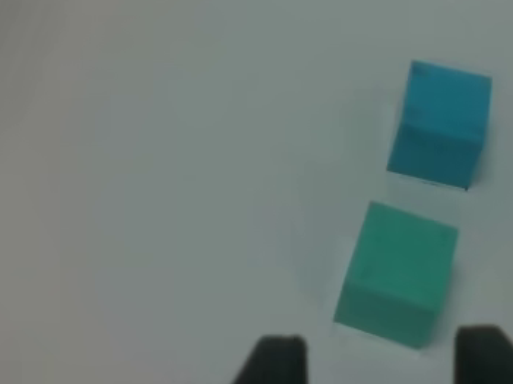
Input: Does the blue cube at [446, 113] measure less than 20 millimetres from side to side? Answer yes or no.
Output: no
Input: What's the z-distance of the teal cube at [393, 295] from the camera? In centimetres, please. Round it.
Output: 35 centimetres
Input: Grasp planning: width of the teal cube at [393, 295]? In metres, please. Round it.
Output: 0.04 metres
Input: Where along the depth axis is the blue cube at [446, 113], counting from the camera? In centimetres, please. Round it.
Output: 41 centimetres
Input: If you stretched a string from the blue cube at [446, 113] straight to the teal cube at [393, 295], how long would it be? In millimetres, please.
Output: 98 millimetres
